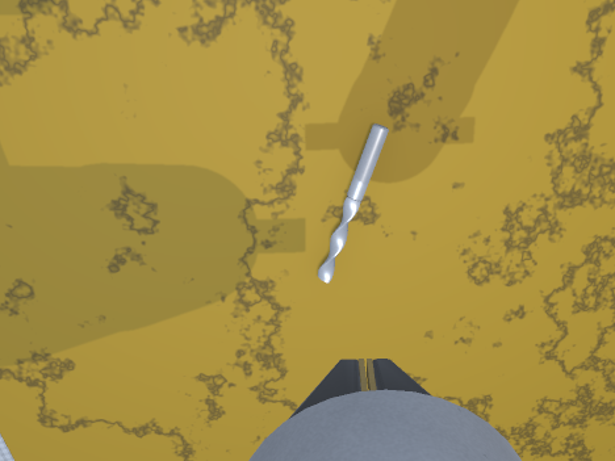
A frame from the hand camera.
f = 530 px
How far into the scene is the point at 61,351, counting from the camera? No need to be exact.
0.38 m
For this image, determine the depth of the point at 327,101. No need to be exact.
0.33 m
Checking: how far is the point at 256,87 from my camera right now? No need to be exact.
0.32 m
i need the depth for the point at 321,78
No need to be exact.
0.32 m
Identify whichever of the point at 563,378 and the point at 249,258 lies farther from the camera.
the point at 563,378
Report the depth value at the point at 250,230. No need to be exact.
0.36 m
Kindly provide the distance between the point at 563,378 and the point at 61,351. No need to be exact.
0.38 m
